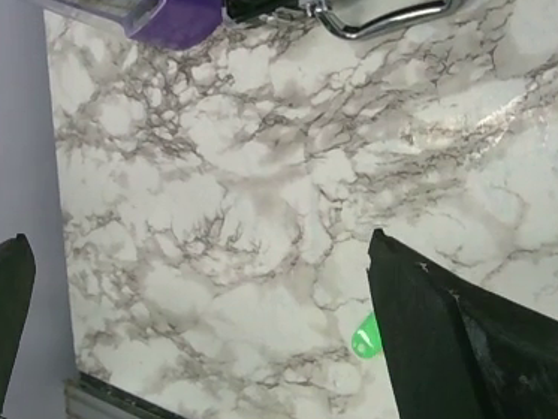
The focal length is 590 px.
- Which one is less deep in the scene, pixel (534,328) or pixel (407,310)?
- Pixel (534,328)
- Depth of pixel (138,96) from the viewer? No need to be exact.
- 671 mm
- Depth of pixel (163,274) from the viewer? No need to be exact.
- 668 mm
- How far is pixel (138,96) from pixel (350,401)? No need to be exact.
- 405 mm
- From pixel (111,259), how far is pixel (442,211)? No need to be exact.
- 485 mm
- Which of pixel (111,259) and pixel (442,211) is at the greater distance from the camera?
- Pixel (111,259)
